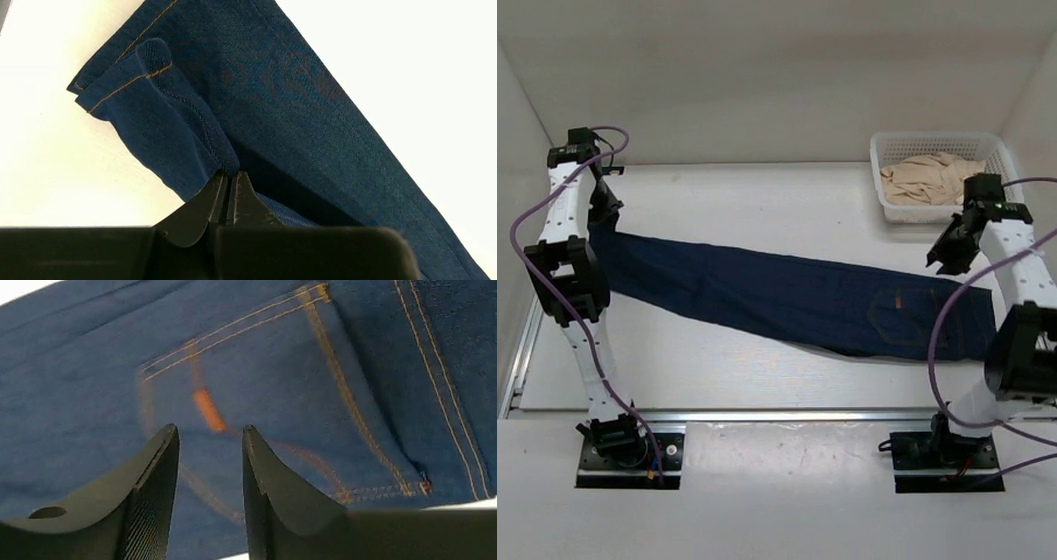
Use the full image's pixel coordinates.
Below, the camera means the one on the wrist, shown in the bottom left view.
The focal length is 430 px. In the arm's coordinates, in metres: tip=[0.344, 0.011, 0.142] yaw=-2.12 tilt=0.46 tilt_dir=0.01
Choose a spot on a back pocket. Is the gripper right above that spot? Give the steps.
Back pocket: at (270, 389)
Spot straight below the gripper: (263, 330)
Gap right in the picture ≈ 0.007 m
Gap up in the picture ≈ -0.034 m
Picture right, in the arm's axes = (cos(yaw), sin(yaw)) = (cos(-2.12), sin(-2.12)) = (-0.522, -0.853)
Picture up, in the arm's axes = (-sin(yaw), cos(yaw)) = (0.853, -0.522)
Move = gap right * picture right + gap up * picture up = 0.007 * (-0.522, -0.853) + (-0.034) * (0.853, -0.522) = (-0.033, 0.012) m
Goal = tip + move = (0.344, 0.011) + (-0.033, 0.012) = (0.311, 0.023) m
Distance to move = sqrt((-0.033)^2 + 0.012^2) = 0.035 m
Lined up (within 0.02 m)? 0.035 >= 0.02, so no
